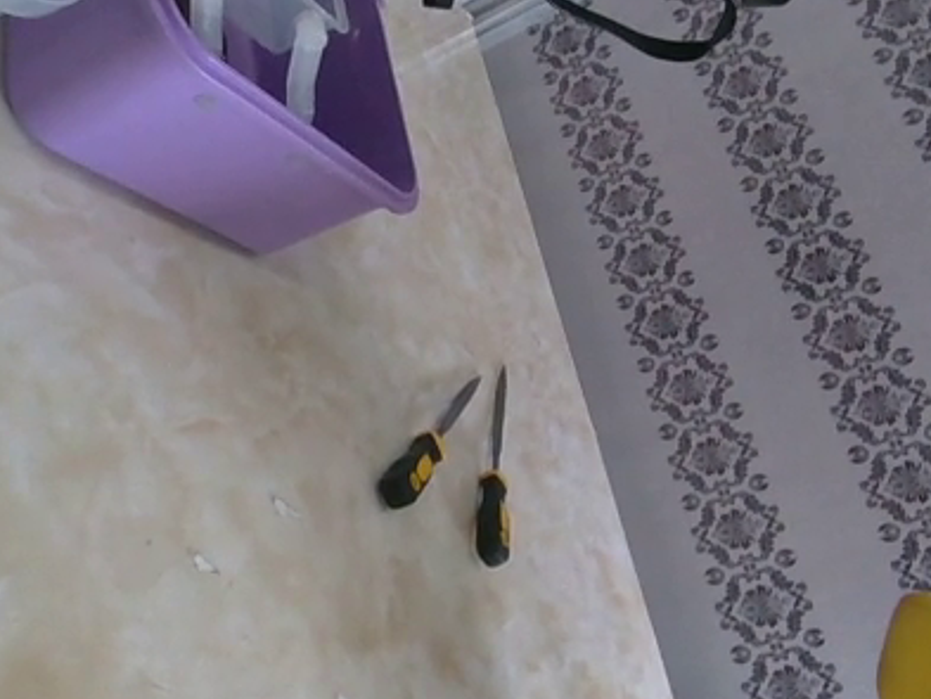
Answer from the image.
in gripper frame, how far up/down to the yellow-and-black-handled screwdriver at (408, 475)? The gripper should go 180 millimeters down.
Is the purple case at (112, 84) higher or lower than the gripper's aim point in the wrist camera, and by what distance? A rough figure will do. Target offset 6 millimeters up.
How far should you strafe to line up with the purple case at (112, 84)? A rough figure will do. 91 millimeters to the left, more or less.
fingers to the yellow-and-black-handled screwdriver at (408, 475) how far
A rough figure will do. Close to 319 millimeters.
